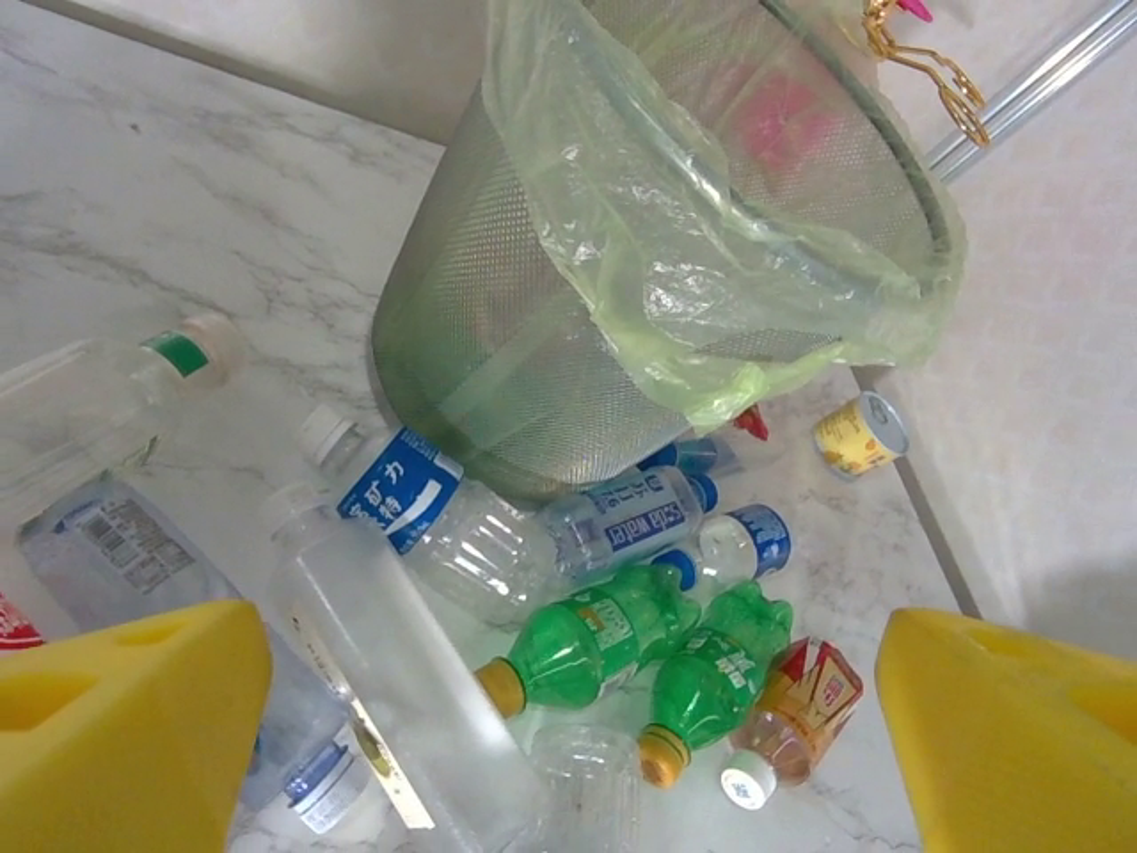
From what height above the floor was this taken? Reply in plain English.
The camera is at 38.2 cm.
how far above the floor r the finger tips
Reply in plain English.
The drop is 30.2 cm.
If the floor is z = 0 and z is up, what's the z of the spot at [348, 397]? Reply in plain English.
It's 0.0 cm up.
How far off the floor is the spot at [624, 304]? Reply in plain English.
Its height is 22.4 cm.
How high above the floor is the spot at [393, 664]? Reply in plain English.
It's 4.5 cm up.
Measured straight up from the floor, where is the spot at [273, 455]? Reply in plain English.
It's 0.0 cm up.
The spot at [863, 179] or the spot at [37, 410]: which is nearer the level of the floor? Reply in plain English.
The spot at [37, 410] is lower.
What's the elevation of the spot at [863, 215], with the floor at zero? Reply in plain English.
Its height is 25.1 cm.
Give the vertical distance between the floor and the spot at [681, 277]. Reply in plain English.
It's 25.3 cm up.
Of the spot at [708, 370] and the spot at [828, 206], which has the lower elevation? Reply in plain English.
It's the spot at [708, 370].
